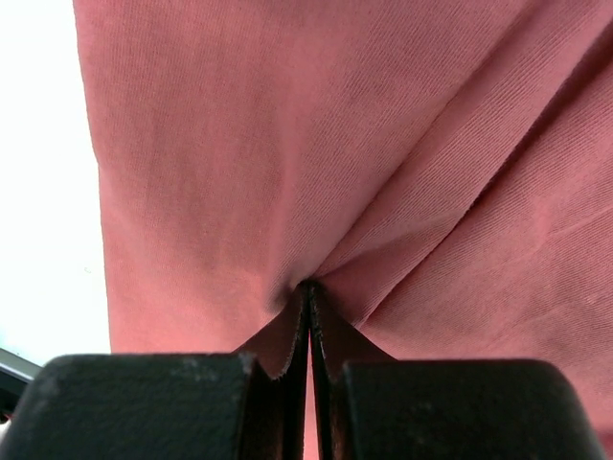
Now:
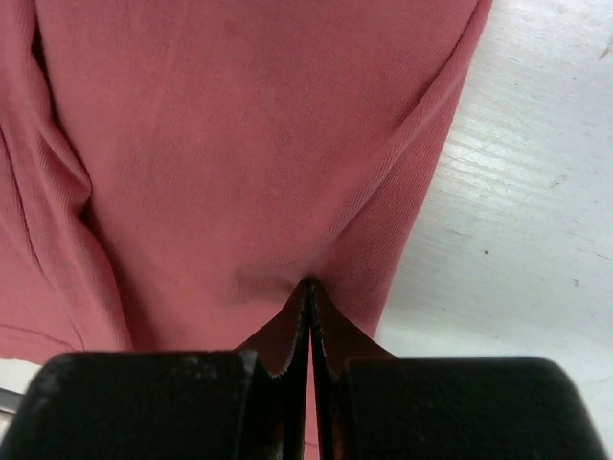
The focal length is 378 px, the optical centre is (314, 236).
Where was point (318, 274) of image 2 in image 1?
moved
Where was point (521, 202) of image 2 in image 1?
out of view
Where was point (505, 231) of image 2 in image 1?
out of view
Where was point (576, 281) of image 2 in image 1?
out of view
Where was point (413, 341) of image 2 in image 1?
out of view
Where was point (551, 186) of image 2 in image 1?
out of view
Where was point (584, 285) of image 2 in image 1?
out of view
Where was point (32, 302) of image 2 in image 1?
hidden
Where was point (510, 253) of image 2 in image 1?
out of view
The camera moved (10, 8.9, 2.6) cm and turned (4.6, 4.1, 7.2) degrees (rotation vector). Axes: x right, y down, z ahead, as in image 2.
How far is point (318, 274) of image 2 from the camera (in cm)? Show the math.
In image 1: it moved, so can't triangulate
Estimated depth ≈ 13.9 cm
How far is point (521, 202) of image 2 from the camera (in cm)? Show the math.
In image 1: out of view, so can't triangulate
Estimated depth ≈ 11.9 cm
